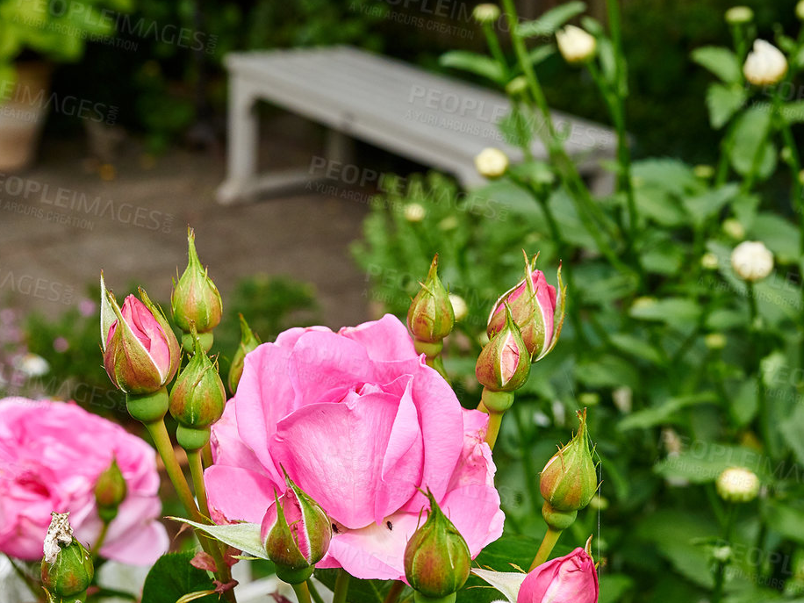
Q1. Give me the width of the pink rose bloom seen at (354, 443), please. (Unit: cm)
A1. 6.7

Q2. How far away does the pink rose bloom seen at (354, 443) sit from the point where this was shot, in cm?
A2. 41.3

